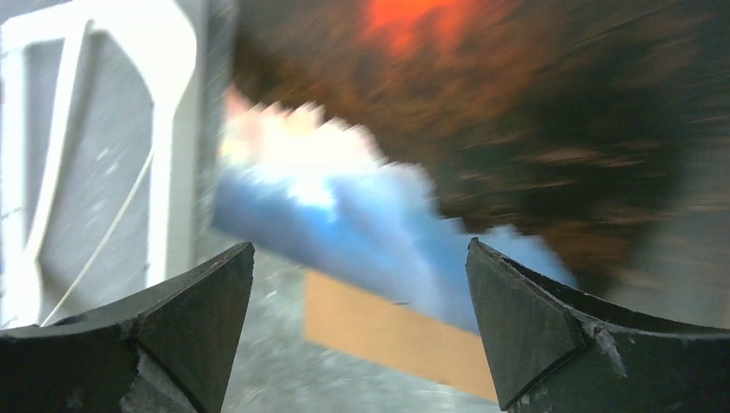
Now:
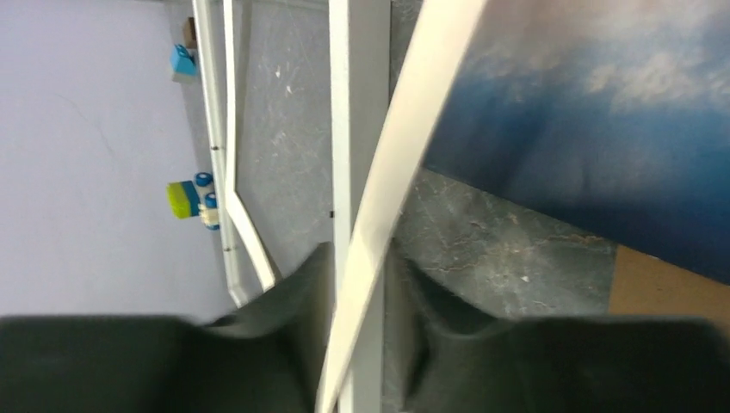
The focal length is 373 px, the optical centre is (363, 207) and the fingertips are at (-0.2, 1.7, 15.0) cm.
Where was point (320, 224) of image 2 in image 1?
[133, 280]
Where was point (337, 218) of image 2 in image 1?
[151, 268]
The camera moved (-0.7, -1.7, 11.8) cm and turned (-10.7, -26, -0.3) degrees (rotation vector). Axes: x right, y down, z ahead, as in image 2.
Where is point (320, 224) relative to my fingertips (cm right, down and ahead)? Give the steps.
Same point in image 1: (133, 280)
Lens distortion: small, but there's too little parallax to triangulate reliably
Depth by eye: about 29.9 cm
Right of the camera = (x - centre x) * depth / focal length = (320 - 363) * 29.9 / 373 = -3.4 cm
Down from the camera = (y - centre y) * depth / focal length = (224 - 207) * 29.9 / 373 = 1.4 cm
Offset = (right, down, depth) - fingertips = (-3.4, 1.4, 29.9) - (-0.2, 1.7, 15.0) = (-3.2, -0.3, 14.9) cm
Between the fingers? no
